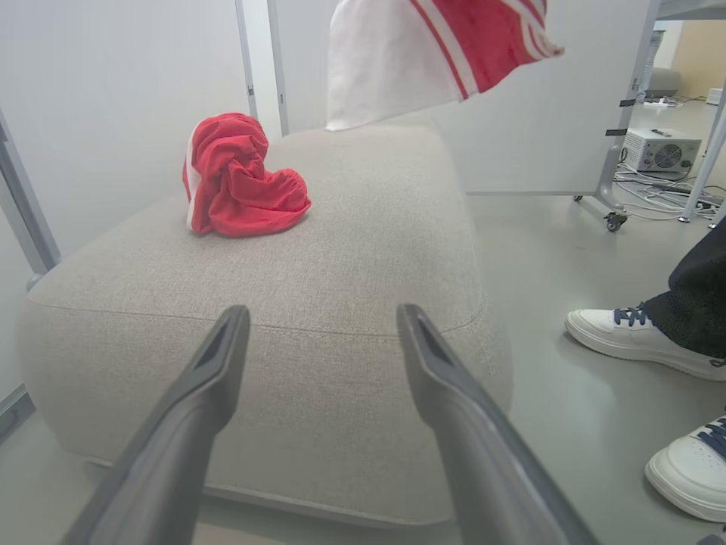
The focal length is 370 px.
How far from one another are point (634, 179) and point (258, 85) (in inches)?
59.84

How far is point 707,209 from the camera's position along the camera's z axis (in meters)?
1.268

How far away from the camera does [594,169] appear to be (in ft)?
3.854

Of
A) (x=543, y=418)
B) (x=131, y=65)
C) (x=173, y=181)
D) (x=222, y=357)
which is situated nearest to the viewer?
(x=222, y=357)

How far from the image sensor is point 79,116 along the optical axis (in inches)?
24.30

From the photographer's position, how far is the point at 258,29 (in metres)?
1.140

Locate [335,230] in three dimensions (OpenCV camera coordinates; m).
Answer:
(-0.031, -0.045, 0.393)

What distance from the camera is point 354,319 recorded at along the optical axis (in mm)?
300

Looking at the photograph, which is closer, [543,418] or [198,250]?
[198,250]

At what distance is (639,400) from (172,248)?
725 millimetres

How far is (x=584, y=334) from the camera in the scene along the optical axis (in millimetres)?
713

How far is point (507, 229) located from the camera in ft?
3.904

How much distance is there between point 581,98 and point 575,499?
41.64 inches

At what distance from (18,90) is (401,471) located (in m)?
0.761

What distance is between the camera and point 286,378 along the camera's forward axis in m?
0.298

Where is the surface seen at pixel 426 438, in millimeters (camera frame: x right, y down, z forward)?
(50, 133, 302)

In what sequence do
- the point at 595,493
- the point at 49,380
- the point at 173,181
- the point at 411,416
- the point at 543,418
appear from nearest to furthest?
1. the point at 411,416
2. the point at 49,380
3. the point at 595,493
4. the point at 543,418
5. the point at 173,181

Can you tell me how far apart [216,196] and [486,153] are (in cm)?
107.6

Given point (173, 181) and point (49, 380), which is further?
point (173, 181)

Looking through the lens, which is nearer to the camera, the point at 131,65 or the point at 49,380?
the point at 49,380

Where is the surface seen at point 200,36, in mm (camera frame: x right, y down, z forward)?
(-452, -657, 944)

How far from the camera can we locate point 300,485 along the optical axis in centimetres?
35.1

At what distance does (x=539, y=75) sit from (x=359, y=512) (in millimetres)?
1204
